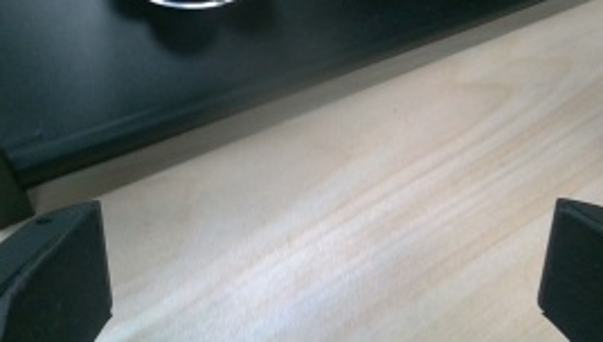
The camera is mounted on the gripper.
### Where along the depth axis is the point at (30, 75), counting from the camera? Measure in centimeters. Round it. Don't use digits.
fifteen centimetres

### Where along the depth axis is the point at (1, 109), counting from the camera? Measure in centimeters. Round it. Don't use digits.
fourteen centimetres

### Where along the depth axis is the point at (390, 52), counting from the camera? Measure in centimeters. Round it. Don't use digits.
nineteen centimetres

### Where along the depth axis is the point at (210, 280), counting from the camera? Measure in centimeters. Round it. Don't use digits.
thirteen centimetres

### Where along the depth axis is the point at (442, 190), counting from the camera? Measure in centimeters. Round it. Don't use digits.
sixteen centimetres

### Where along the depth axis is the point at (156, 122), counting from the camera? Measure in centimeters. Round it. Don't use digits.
fourteen centimetres

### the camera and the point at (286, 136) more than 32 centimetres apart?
no

